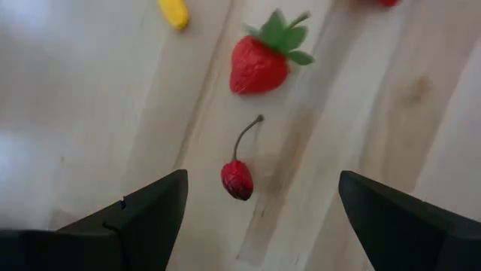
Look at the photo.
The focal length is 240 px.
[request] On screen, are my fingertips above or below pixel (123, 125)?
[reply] In the photo, the fingertips are below pixel (123, 125).
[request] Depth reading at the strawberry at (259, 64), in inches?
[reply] The camera is 4.8 in from the strawberry at (259, 64).
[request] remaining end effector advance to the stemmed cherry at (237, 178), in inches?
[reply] 0.8 in more.
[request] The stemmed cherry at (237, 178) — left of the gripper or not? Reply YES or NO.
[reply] YES
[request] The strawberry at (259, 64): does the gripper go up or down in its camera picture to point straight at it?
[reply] Up in the wrist-cam view.
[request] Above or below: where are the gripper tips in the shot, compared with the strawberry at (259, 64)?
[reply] In the shot, the gripper tips are below the strawberry at (259, 64).
